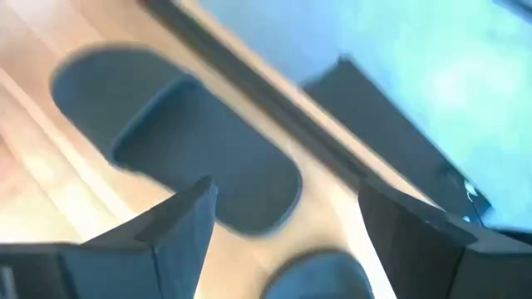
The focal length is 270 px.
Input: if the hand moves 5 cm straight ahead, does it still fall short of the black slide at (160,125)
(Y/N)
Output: Y
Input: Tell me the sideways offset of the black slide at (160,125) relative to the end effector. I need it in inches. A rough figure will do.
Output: Around 4 in left.
